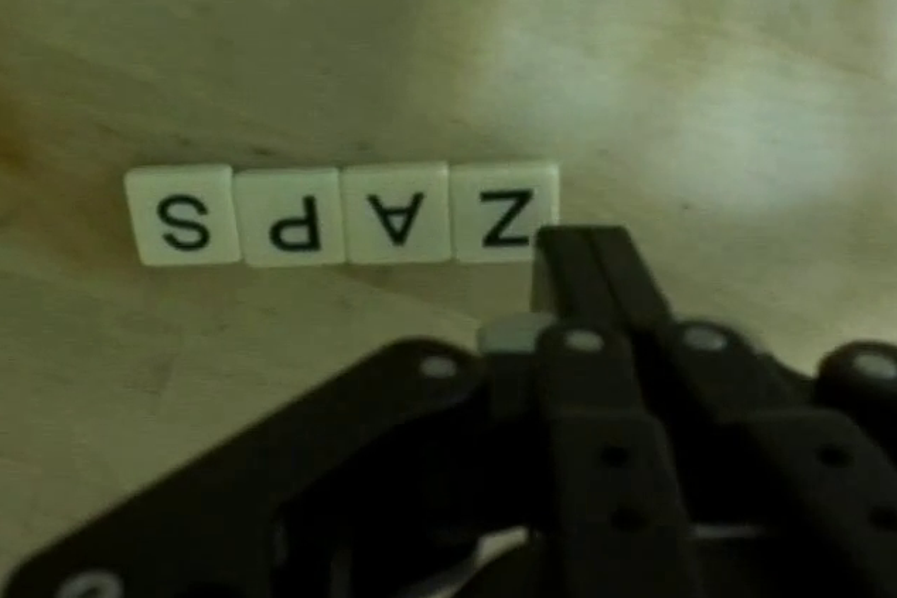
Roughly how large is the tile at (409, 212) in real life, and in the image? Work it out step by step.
Real size ≈ 1.9 cm
Opposite edges: (344, 215), (448, 211)
Apparent size = √((448 - 344)² + (215 - 211)²) = 104 px
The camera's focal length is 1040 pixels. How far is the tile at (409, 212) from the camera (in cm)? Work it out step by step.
Distance = focal length · real size / apparent size = 1040 · 1.9 / 104 = 19.0 cm
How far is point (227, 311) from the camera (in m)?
0.198
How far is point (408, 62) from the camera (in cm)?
17.3
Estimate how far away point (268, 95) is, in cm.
17.6
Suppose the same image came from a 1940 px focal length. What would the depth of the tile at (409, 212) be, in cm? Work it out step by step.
Distance = focal length · real size / apparent size = 1940 · 1.9 / 104 = 35.4 cm
